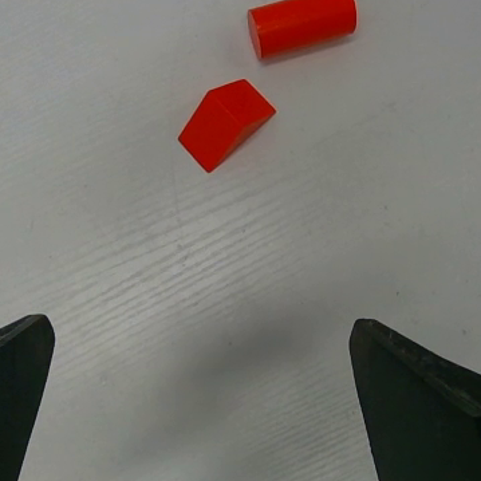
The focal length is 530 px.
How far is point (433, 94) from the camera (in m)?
0.270
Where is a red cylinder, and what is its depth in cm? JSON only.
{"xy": [303, 20], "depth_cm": 25.2}
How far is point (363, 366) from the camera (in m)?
0.140
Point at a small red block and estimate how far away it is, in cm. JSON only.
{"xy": [232, 110], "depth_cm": 24.9}
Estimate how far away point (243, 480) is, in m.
0.261
